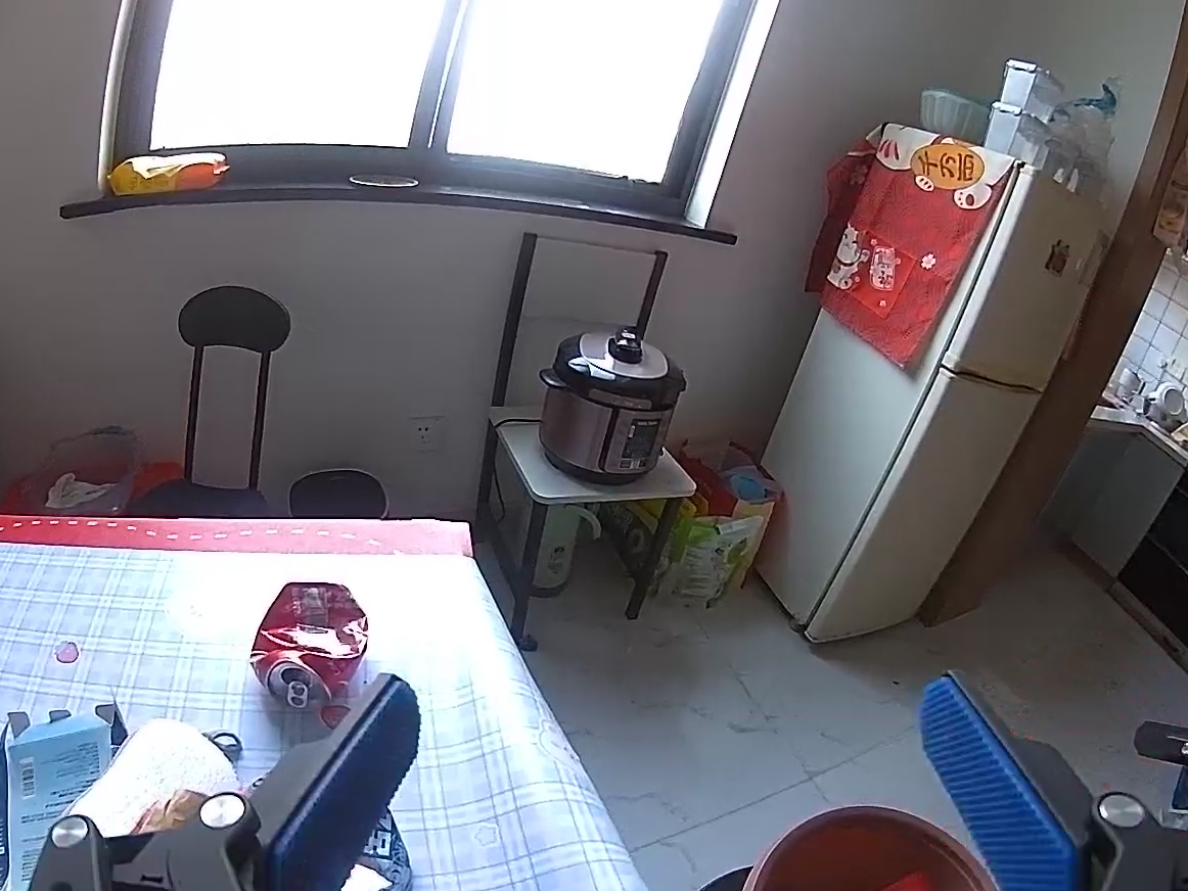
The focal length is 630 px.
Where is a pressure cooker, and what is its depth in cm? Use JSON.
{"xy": [611, 387], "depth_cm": 116.4}
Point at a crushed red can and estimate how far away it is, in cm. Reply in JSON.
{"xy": [311, 637], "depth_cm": 41.3}
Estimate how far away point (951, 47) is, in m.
1.344
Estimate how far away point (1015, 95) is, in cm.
102.0
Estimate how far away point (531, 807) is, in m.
0.368
